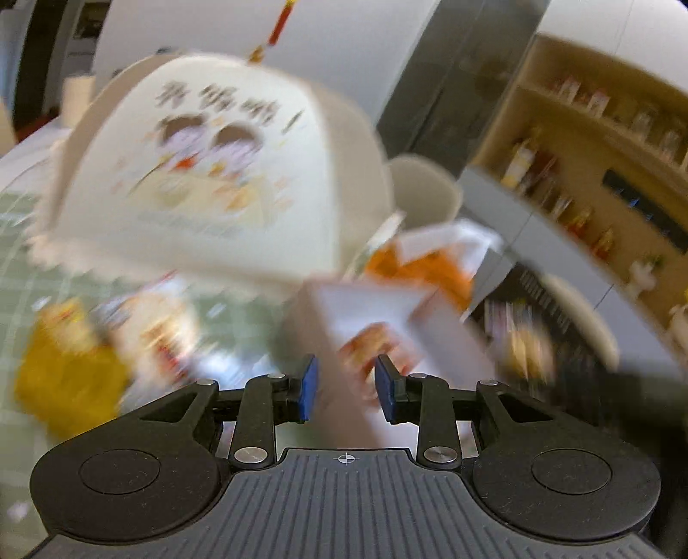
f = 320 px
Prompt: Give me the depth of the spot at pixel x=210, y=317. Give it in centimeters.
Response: 30 centimeters

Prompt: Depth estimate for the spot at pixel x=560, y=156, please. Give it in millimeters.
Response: 1109 millimeters

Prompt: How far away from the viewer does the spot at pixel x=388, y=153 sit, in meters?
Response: 1.76 meters

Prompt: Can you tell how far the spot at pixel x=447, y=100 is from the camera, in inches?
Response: 56 inches

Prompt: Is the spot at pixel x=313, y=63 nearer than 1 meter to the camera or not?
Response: nope

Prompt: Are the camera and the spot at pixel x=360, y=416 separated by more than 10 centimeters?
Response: yep

